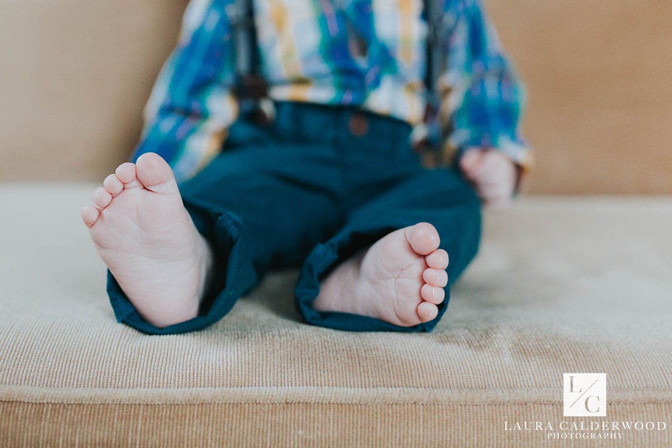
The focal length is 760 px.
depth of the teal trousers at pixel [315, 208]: 26 inches
